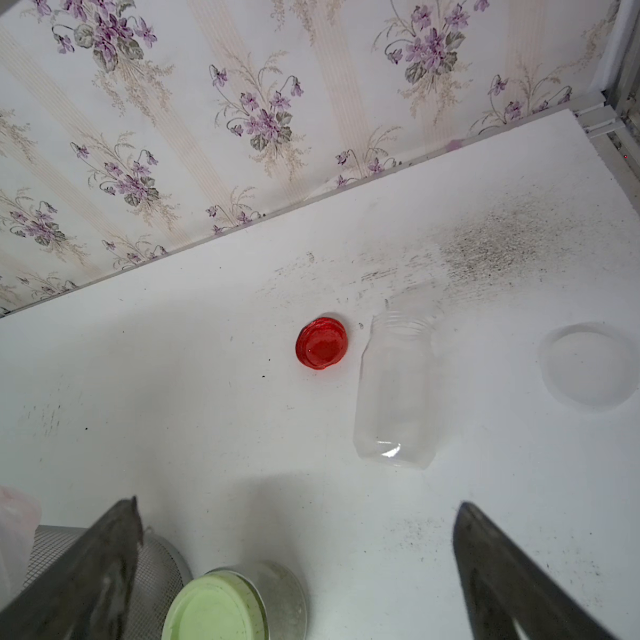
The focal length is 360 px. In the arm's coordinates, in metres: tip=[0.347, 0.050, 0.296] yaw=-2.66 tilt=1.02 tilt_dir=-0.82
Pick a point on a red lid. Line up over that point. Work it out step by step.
Red lid: at (322, 343)
Where the gripper would land: (419, 529)
Error right in the image ≈ -0.084 m
Error up in the image ≈ 0.186 m
Image right, in the arm's axes = (cos(yaw), sin(yaw)) = (cos(-2.66), sin(-2.66)) = (-0.886, -0.463)
Image up, in the arm's axes = (-sin(yaw), cos(yaw)) = (0.463, -0.886)
Move = error right * image right + error up * image up = -0.084 * (-0.886, -0.463) + 0.186 * (0.463, -0.886) = (0.161, -0.126) m
New position = tip + move = (0.347, 0.050) + (0.161, -0.126) = (0.508, -0.076) m
Distance to move = sqrt(0.161^2 + (-0.126)^2) = 0.204 m
Already lined up (within 0.02 m)? 0.204 >= 0.02, so no
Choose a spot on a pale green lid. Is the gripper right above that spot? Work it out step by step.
Pale green lid: at (215, 609)
Where the gripper would land: (419, 529)
Error right in the image ≈ -0.143 m
Error up in the image ≈ -0.051 m
Image right, in the arm's axes = (cos(yaw), sin(yaw)) = (cos(-2.66), sin(-2.66)) = (-0.886, -0.463)
Image up, in the arm's axes = (-sin(yaw), cos(yaw)) = (0.463, -0.886)
Move = error right * image right + error up * image up = -0.143 * (-0.886, -0.463) + (-0.051) * (0.463, -0.886) = (0.103, 0.111) m
New position = tip + move = (0.347, 0.050) + (0.103, 0.111) = (0.450, 0.161) m
Distance to move = sqrt(0.103^2 + 0.111^2) = 0.151 m
Lined up (within 0.02 m)? 0.151 >= 0.02, so no
